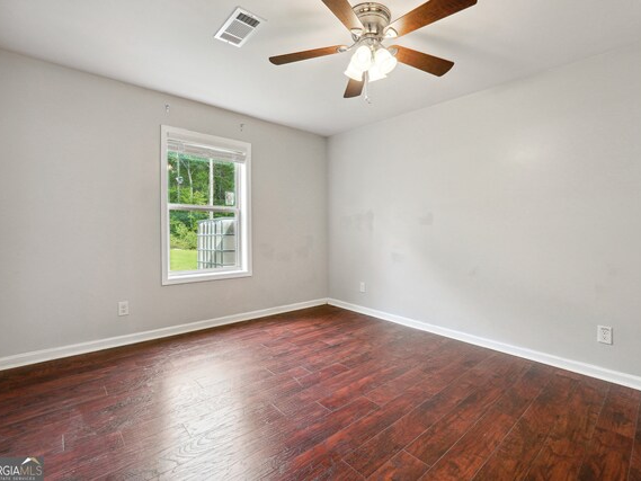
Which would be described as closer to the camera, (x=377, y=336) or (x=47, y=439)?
(x=47, y=439)

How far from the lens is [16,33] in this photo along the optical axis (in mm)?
2302

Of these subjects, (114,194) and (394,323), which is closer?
(114,194)

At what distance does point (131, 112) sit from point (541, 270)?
4068mm

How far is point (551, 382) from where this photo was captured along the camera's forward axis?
89.7 inches

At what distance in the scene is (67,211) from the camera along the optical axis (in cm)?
278

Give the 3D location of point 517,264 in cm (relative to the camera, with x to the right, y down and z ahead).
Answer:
(181, 22, 277)

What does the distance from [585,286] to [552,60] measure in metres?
1.83

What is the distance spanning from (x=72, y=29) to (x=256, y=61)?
4.10ft

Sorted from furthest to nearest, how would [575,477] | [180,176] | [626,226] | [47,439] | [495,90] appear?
[180,176] → [495,90] → [626,226] → [47,439] → [575,477]

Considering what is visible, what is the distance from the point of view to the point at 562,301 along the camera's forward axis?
2.51 meters

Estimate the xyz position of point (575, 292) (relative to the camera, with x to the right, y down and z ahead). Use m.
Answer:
(2.08, 0.42, 2.45)

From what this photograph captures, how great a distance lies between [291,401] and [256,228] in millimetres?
2379

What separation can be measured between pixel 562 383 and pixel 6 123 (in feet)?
15.6

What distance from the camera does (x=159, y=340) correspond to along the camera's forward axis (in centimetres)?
319

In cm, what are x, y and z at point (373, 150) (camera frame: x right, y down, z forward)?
(70, -118, 404)

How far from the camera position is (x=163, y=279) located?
10.8 ft

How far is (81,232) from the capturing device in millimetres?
2848

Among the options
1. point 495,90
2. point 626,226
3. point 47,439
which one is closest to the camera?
point 47,439

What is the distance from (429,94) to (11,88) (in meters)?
3.61

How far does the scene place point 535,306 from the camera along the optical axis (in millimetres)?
2667

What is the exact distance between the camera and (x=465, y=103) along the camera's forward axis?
311cm
